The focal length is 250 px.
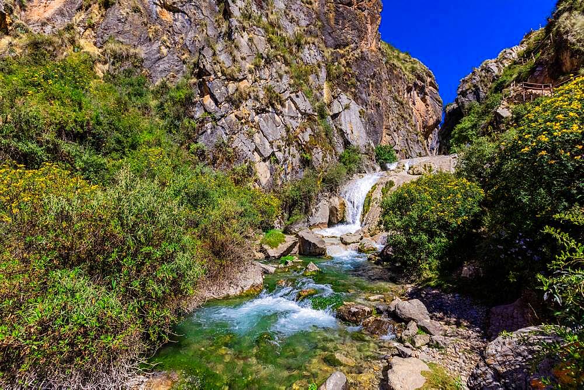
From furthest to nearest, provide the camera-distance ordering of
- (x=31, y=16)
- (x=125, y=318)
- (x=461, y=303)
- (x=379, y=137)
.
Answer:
(x=379, y=137) → (x=31, y=16) → (x=461, y=303) → (x=125, y=318)

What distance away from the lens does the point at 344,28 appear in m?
43.1

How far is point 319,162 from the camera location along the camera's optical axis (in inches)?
1324

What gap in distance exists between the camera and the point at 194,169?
22547 millimetres

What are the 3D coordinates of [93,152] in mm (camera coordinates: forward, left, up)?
(15594, 12357, 2667)

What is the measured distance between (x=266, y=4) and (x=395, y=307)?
41.4 metres

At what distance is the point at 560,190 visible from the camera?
5766 mm

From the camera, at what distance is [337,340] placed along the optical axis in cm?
779

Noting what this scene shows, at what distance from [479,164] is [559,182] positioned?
9.19 m

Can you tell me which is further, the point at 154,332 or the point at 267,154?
the point at 267,154

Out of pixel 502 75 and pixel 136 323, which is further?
pixel 502 75

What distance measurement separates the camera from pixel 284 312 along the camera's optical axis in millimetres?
9867

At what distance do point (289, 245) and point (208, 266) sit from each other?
9563 millimetres

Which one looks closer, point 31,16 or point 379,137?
point 31,16

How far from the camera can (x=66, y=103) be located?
16469 millimetres

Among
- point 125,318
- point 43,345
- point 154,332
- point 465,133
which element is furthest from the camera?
point 465,133

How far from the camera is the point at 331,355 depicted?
699cm

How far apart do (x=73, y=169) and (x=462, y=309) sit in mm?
19102

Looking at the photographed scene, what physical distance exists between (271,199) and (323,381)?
19524 millimetres

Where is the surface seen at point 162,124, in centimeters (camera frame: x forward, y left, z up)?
(2475, 1276, 700)

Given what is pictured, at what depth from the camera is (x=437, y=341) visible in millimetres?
6805

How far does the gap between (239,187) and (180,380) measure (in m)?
19.1

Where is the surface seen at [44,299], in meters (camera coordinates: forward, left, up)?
(4.50, 4.45, -1.88)
